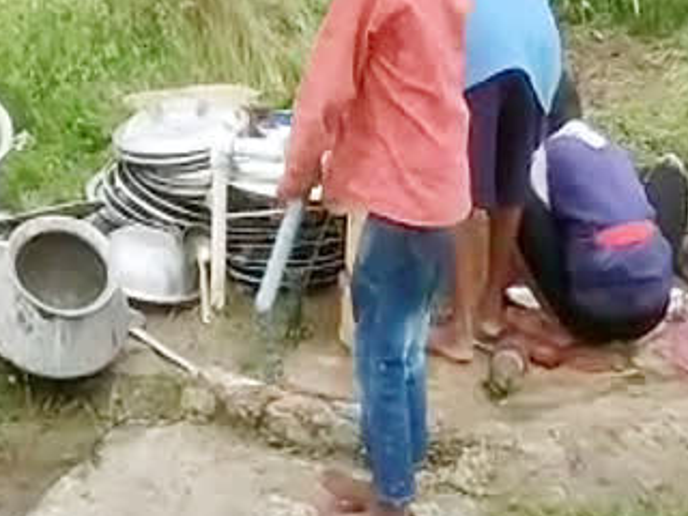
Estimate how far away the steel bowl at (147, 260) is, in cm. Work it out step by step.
Opposite edges: (115, 265), (196, 265)
True size ≈ 22.5 cm
Size in the image = 196 - 115 = 81 px
Focal length ≈ 1620 px
Depth = focal length * true size / size in the image = 1620 * 22.5 / 81 = 450.0 cm
